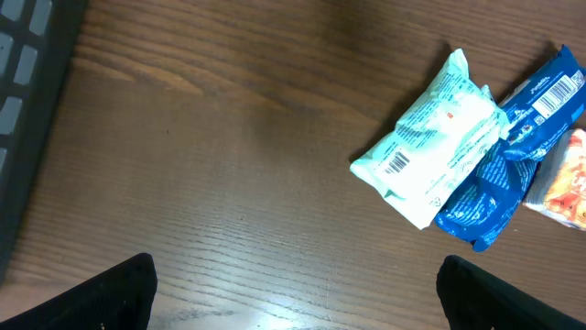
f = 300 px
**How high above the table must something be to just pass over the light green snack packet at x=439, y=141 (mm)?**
The top of the light green snack packet at x=439, y=141 is 42 millimeters above the table.

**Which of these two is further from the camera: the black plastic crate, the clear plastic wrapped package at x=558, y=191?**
Between the black plastic crate and the clear plastic wrapped package at x=558, y=191, the object deeper in the scene is the clear plastic wrapped package.

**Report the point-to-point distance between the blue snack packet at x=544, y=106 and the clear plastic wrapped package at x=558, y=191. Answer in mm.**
Going straight from the blue snack packet at x=544, y=106 to the clear plastic wrapped package at x=558, y=191 covers 70 millimeters.

